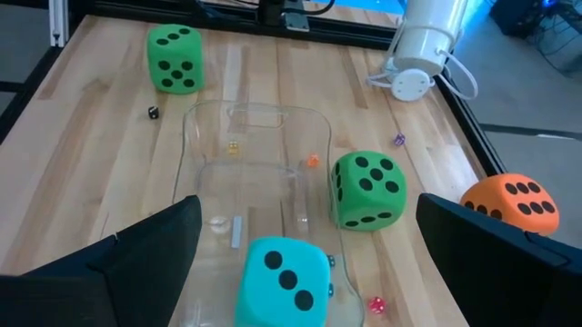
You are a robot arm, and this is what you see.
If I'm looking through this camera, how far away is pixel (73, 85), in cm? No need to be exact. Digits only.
46
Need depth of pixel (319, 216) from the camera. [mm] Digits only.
399
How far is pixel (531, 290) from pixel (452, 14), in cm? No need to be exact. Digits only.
58
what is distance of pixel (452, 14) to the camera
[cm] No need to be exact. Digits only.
51
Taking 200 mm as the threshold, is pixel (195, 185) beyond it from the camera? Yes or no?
Yes.
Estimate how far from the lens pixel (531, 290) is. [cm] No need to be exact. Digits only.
6
